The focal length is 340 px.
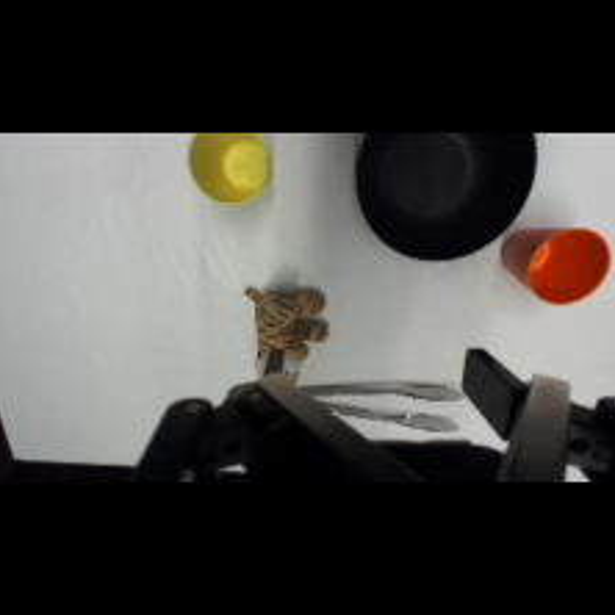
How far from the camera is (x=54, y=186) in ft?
1.388

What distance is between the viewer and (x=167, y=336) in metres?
0.485

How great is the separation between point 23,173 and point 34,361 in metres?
0.274

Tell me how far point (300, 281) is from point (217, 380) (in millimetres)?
202

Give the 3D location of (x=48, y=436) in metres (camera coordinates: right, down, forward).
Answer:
(-0.433, 0.216, 0.559)

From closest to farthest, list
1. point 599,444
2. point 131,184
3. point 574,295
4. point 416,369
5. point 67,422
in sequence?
point 599,444, point 574,295, point 131,184, point 416,369, point 67,422

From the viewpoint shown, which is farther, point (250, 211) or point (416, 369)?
point (416, 369)

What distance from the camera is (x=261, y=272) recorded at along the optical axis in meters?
0.445

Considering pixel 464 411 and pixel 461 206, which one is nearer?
pixel 461 206

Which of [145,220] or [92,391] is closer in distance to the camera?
[145,220]

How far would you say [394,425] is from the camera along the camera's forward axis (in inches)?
20.17

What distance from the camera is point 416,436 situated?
0.516 metres

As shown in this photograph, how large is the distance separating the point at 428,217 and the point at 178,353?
0.389 m

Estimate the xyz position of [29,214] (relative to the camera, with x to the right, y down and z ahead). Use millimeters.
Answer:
(-361, -121, 437)

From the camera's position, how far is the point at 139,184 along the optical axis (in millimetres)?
416

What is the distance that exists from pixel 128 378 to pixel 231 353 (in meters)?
0.169

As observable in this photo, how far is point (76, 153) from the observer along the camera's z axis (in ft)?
1.339

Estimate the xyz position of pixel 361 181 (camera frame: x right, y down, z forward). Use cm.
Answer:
(5.7, -13.3, 35.3)

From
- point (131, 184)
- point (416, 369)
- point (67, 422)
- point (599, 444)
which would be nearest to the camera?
point (599, 444)

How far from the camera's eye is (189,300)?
0.464m

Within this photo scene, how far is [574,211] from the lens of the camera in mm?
399

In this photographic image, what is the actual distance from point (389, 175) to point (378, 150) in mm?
33

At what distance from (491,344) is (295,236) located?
0.308 metres
